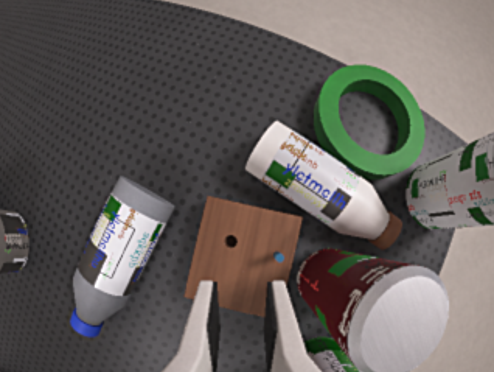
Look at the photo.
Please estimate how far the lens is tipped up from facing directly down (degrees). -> About 10°
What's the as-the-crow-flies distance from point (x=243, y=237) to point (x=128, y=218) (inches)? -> About 3 inches
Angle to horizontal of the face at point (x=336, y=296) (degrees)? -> About 90°
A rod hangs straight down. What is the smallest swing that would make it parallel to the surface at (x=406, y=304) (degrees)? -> About 90°
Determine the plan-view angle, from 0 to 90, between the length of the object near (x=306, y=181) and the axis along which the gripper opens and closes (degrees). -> About 34°
